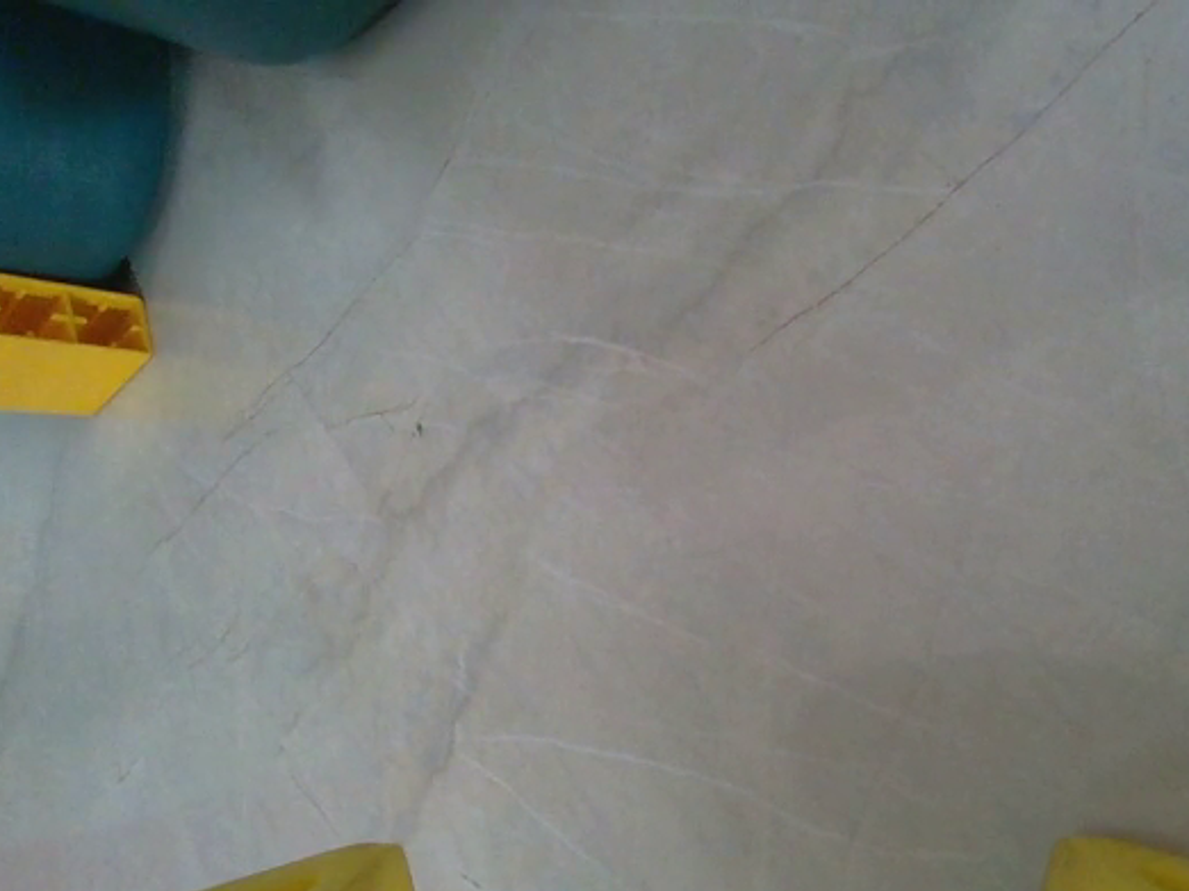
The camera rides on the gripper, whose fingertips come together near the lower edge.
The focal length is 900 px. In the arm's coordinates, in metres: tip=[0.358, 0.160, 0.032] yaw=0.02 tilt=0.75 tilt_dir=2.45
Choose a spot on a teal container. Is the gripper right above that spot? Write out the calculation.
Teal container: pixel (80, 85)
Going straight down, the gripper lands at: (822, 835)
Error right in the image: about -0.149 m
Error up in the image: about 0.129 m
Image right, in the arm's axes = (cos(yaw), sin(yaw)) = (cos(0.02), sin(0.02)) = (1.000, 0.020)
Image up, in the arm's axes = (-sin(yaw), cos(yaw)) = (-0.020, 1.000)
Move = error right * image right + error up * image up = -0.149 * (1.000, 0.020) + 0.129 * (-0.020, 1.000) = (-0.152, 0.126) m
Goal = tip + move = (0.358, 0.160) + (-0.152, 0.126) = (0.206, 0.286) m
Distance to move = sqrt((-0.152)^2 + 0.126^2) = 0.197 m
Lined up (within 0.02 m)? 0.197 >= 0.02, so no
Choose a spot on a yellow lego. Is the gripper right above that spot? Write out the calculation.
Yellow lego: pixel (71, 342)
Going straight down, the gripper lands at: (822, 835)
Error right in the image: about -0.176 m
Error up in the image: about 0.083 m
Image right, in the arm's axes = (cos(yaw), sin(yaw)) = (cos(0.02), sin(0.02)) = (1.000, 0.020)
Image up, in the arm's axes = (-sin(yaw), cos(yaw)) = (-0.020, 1.000)
Move = error right * image right + error up * image up = -0.176 * (1.000, 0.020) + 0.083 * (-0.020, 1.000) = (-0.178, 0.079) m
Goal = tip + move = (0.358, 0.160) + (-0.178, 0.079) = (0.180, 0.239) m
Distance to move = sqrt((-0.178)^2 + 0.079^2) = 0.195 m
Lined up (within 0.02 m)? 0.195 >= 0.02, so no
